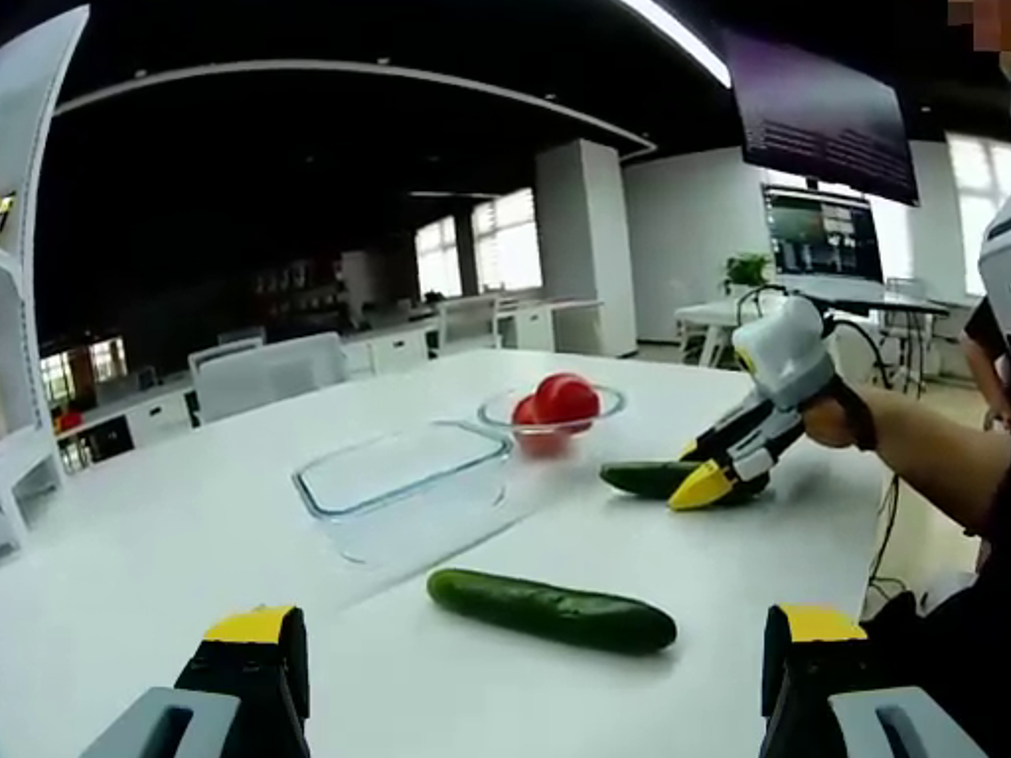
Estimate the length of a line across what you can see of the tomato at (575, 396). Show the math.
Real size ≈ 6.2 cm
Opposite edges: (536, 401), (597, 394)
Apparent size = √((597 − 536)² + (401 − 394)²) = 61 px
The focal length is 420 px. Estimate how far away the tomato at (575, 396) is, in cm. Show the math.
Depth = focal length × real size ÷ apparent size = 420 × 6.2 ÷ 61 = 42.7 cm
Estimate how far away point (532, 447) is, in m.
0.507
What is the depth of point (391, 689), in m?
0.187
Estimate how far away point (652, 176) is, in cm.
451.9
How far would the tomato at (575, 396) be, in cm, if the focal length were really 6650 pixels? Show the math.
Depth = focal length × real size ÷ apparent size = 6650 × 6.2 ÷ 61 = 675.9 cm
